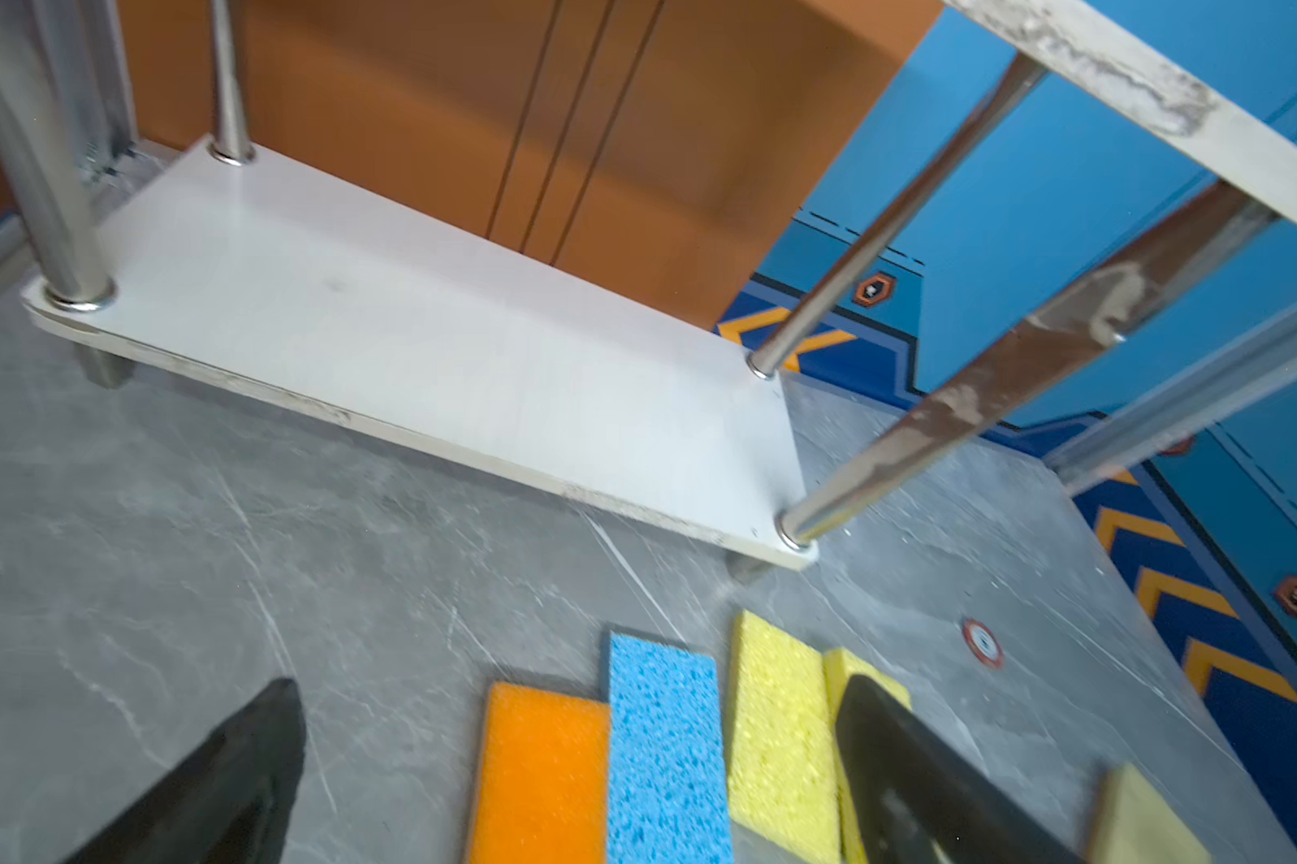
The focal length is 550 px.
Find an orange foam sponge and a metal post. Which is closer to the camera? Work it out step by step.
Orange foam sponge: pixel (536, 843), depth ≈ 26.5 cm
Metal post: pixel (1147, 274), depth ≈ 23.2 cm
Compare the depths: 23.2 < 26.5
Answer: metal post
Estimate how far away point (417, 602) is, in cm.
33.0
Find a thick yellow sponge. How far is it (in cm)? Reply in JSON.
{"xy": [780, 735], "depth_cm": 35.0}
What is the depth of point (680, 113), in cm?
47.4
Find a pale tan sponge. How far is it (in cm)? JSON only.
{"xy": [1147, 853], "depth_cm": 40.2}
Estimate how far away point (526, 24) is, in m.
0.431
